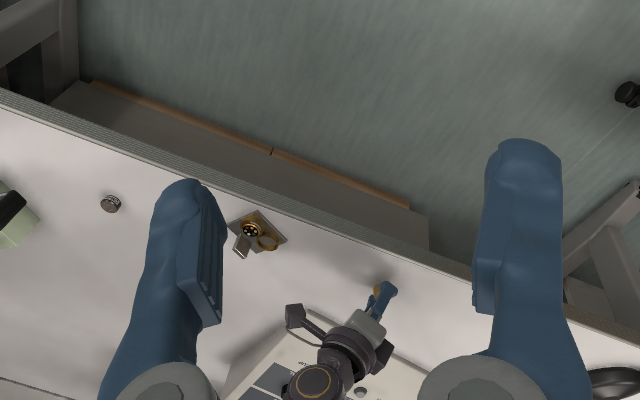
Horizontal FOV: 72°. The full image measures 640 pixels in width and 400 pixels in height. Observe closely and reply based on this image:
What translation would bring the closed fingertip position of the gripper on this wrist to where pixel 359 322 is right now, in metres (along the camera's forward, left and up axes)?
(0.411, -0.041, -0.152)

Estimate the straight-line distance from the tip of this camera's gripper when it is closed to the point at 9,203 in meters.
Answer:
0.481

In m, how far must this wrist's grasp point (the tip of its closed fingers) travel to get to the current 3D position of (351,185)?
1.346

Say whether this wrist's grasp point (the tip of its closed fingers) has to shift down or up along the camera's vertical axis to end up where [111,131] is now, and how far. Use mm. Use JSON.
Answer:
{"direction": "up", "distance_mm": 86}

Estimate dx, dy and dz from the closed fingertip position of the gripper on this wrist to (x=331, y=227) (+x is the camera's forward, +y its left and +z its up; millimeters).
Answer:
(466, -8, -40)

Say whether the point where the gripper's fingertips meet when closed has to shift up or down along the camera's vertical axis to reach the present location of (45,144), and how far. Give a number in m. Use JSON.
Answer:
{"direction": "up", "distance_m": 0.069}

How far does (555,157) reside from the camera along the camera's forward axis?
9.9cm

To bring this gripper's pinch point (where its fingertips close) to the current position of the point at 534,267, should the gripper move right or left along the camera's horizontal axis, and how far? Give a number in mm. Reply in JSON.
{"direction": "right", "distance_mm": 31}

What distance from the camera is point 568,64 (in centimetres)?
112.3

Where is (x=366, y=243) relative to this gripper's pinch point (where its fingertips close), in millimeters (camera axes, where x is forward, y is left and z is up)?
(472, -56, -62)

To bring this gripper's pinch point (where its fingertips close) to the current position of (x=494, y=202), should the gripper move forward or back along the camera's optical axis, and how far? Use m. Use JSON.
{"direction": "back", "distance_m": 0.029}

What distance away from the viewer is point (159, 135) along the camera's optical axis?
1302 millimetres

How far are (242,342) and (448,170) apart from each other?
880 millimetres

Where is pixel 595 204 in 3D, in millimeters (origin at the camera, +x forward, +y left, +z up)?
(1402, -883, -14)

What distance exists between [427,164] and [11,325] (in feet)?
3.866

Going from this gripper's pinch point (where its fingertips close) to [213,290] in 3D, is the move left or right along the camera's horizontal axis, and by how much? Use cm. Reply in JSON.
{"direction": "left", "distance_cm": 3.2}

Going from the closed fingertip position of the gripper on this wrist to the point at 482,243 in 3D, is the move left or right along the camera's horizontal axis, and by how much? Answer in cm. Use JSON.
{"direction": "right", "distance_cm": 2.5}

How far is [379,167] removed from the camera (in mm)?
1443

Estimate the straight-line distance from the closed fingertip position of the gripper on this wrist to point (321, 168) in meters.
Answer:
1.350

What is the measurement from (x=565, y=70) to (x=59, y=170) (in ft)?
3.825
